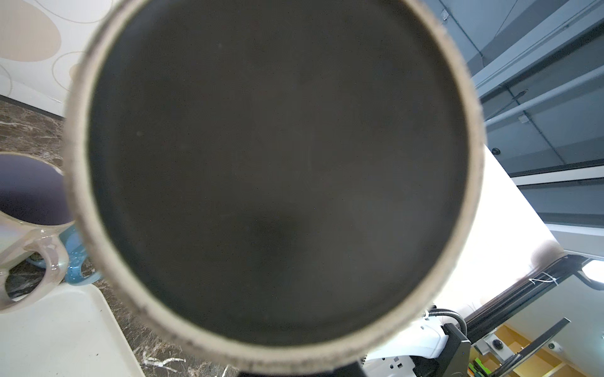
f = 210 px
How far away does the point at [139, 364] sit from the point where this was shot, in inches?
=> 12
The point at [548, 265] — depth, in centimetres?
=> 66
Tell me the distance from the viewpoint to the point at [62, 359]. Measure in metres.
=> 0.25
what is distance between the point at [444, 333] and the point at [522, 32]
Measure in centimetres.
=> 292
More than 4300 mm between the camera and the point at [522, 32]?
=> No
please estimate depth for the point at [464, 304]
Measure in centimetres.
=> 68
